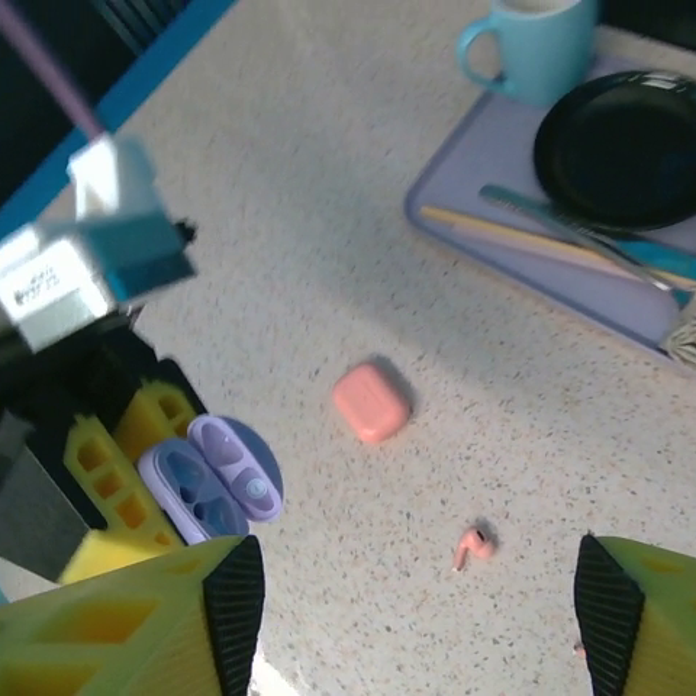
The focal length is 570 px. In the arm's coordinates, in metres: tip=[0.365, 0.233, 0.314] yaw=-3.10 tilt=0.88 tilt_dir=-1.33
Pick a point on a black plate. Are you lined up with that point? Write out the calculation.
Black plate: at (637, 145)
Spot straight below the gripper: (524, 582)
Error right in the picture ≈ 0.114 m
Error up in the picture ≈ 0.317 m
Picture right, in the arm's axes = (cos(yaw), sin(yaw)) = (cos(-3.10), sin(-3.10)) = (-0.999, -0.042)
Picture up, in the arm's axes = (-sin(yaw), cos(yaw)) = (0.042, -0.999)
Move = error right · picture right + error up · picture up = 0.114 · (-0.999, -0.042) + 0.317 · (0.042, -0.999) = (-0.101, -0.321) m
Target = tip + move = (0.365, 0.233) + (-0.101, -0.321) = (0.264, -0.088) m
Length of the move = √((-0.101)² + (-0.321)²) = 0.337 m
Lined up (within 0.02 m)? 0.337 ≥ 0.02, so no
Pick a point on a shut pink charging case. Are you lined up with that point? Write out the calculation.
Shut pink charging case: at (371, 402)
Spot straight below the gripper: (524, 582)
Error right in the picture ≈ -0.098 m
Error up in the picture ≈ 0.123 m
Picture right, in the arm's axes = (cos(yaw), sin(yaw)) = (cos(-3.10), sin(-3.10)) = (-0.999, -0.042)
Picture up, in the arm's axes = (-sin(yaw), cos(yaw)) = (0.042, -0.999)
Move = error right · picture right + error up · picture up = -0.098 · (-0.999, -0.042) + 0.123 · (0.042, -0.999) = (0.103, -0.119) m
Target = tip + move = (0.365, 0.233) + (0.103, -0.119) = (0.468, 0.114) m
Length of the move = √(0.103² + (-0.119)²) = 0.157 m
Lined up (within 0.02 m)? 0.157 ≥ 0.02, so no
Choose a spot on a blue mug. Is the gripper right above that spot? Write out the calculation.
Blue mug: at (538, 44)
Spot straight below the gripper: (524, 582)
Error right in the picture ≈ 0.046 m
Error up in the picture ≈ 0.368 m
Picture right, in the arm's axes = (cos(yaw), sin(yaw)) = (cos(-3.10), sin(-3.10)) = (-0.999, -0.042)
Picture up, in the arm's axes = (-sin(yaw), cos(yaw)) = (0.042, -0.999)
Move = error right · picture right + error up · picture up = 0.046 · (-0.999, -0.042) + 0.368 · (0.042, -0.999) = (-0.030, -0.370) m
Target = tip + move = (0.365, 0.233) + (-0.030, -0.370) = (0.335, -0.137) m
Length of the move = √((-0.030)² + (-0.370)²) = 0.371 m
Lined up (within 0.02 m)? 0.371 ≥ 0.02, so no
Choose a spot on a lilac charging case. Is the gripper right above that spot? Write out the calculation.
Lilac charging case: at (208, 476)
Spot straight below the gripper: (524, 582)
Error right in the picture ≈ -0.098 m
Error up in the picture ≈ 0.035 m
Picture right, in the arm's axes = (cos(yaw), sin(yaw)) = (cos(-3.10), sin(-3.10)) = (-0.999, -0.042)
Picture up, in the arm's axes = (-sin(yaw), cos(yaw)) = (0.042, -0.999)
Move = error right · picture right + error up · picture up = -0.098 · (-0.999, -0.042) + 0.035 · (0.042, -0.999) = (0.099, -0.031) m
Target = tip + move = (0.365, 0.233) + (0.099, -0.031) = (0.464, 0.202) m
Length of the move = √(0.099² + (-0.031)²) = 0.104 m
Lined up (within 0.02 m)? 0.104 ≥ 0.02, so no
